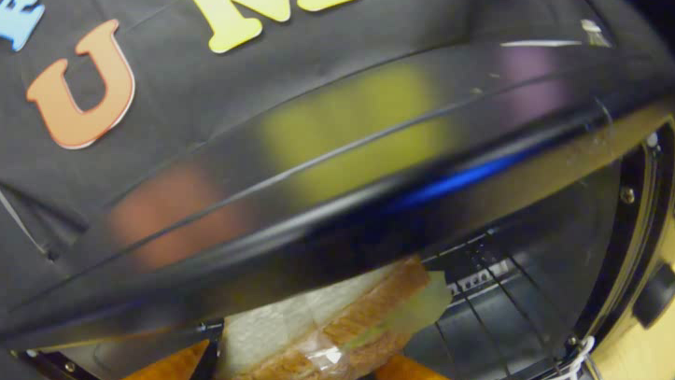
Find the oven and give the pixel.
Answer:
(331, 193)

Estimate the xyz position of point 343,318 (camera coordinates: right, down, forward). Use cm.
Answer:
(0.3, 5.1, 9.8)

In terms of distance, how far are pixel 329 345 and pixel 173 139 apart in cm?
54.1

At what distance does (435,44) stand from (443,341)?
1.740 ft

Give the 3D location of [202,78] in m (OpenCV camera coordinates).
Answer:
(-0.233, -0.243, 0.488)

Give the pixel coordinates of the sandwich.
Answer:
(322, 333)

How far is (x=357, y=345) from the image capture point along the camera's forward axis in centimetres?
9.5

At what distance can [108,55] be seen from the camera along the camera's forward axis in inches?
18.07

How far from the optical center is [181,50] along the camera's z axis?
0.475 metres

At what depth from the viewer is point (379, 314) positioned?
101mm

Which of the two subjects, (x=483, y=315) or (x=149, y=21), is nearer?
(x=483, y=315)

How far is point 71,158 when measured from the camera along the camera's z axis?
0.484 meters

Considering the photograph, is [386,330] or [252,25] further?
[252,25]

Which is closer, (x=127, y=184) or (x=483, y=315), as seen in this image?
(x=483, y=315)

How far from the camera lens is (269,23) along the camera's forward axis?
472 millimetres

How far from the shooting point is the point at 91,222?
51.8 cm

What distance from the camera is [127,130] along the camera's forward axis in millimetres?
493

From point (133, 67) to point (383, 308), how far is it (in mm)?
654

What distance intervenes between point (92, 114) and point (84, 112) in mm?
29
